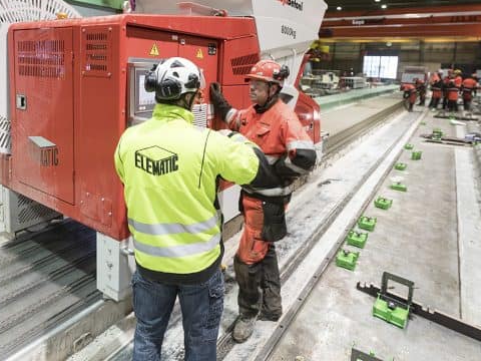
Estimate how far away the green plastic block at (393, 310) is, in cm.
228.1
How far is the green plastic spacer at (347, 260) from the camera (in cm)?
289.6
